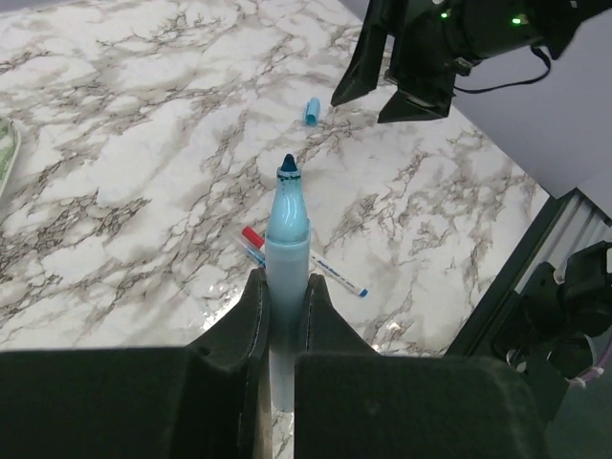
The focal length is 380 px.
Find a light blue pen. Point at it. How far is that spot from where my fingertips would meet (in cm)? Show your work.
Where the fingertips would meet: pixel (292, 281), depth ≈ 14.9 cm
Light blue pen: pixel (288, 233), depth ≈ 11.2 cm
Forward = object depth − fingertip depth = 11.2 − 14.9 = -3.7 cm
Right of the fingertips ≈ 0.0 cm
Down from the fingertips ≈ -1.9 cm
Straight-line distance = √(forward² + right² + down²) = √((-3.7)² + 0.0² + (-1.9)²) = 4.2 cm
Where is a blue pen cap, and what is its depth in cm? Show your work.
Pixel: (313, 107)
Edge pixels: (309, 125), (315, 97)
Span in the image = √((315 − 309)² + (125 − 97)²) = 29 px
Actual span ≈ 4.4 cm
Depth = focal length × actual span ÷ span in the image = 380 × 4.4 ÷ 29 = 57.7 cm
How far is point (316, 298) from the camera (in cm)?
11.2
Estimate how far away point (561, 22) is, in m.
0.247
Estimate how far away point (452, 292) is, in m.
0.512
